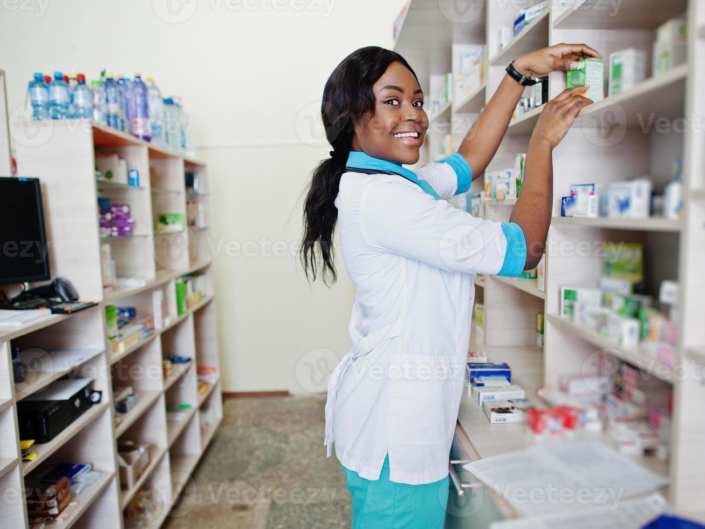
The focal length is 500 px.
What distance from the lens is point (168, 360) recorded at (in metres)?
3.08

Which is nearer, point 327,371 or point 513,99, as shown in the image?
point 513,99

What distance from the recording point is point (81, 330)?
6.96 feet

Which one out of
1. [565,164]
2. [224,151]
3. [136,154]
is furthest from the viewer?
[224,151]

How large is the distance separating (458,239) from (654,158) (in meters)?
0.39

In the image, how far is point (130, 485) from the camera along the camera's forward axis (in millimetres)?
2413

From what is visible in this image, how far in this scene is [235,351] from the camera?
418 centimetres

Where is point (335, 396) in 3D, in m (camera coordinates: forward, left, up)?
(1.39, 0.05, -0.37)

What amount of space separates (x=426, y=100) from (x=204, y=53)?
194cm

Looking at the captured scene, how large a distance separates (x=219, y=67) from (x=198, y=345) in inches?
84.4

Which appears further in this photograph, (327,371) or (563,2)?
(327,371)

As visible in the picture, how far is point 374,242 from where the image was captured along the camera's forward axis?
1.12m

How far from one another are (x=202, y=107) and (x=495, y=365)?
10.7 feet

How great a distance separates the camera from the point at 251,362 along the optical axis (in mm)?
4182

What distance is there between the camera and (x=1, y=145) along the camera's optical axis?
78.5 inches

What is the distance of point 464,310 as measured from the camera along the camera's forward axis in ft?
3.91

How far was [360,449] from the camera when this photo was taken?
50.2 inches

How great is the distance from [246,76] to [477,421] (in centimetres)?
338

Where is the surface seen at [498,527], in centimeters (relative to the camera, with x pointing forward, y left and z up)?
(75, -22, -39)

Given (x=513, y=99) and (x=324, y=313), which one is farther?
(x=324, y=313)

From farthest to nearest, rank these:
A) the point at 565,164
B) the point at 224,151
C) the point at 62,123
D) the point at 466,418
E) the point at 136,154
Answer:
1. the point at 224,151
2. the point at 136,154
3. the point at 62,123
4. the point at 466,418
5. the point at 565,164

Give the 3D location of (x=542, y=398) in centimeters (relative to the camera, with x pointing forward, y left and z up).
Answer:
(84, -32, -23)

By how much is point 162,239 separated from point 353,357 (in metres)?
2.19
